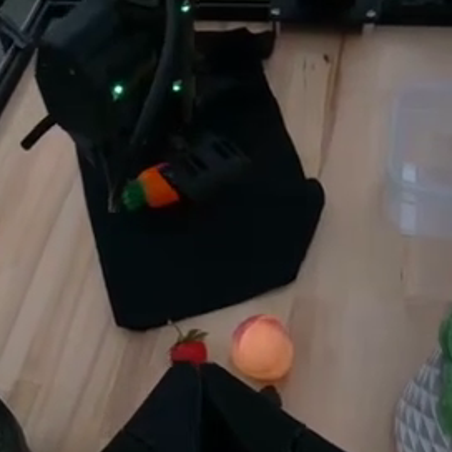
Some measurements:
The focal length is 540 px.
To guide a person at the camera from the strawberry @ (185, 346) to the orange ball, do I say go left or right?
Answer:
right
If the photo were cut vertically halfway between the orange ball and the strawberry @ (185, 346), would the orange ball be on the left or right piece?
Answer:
right
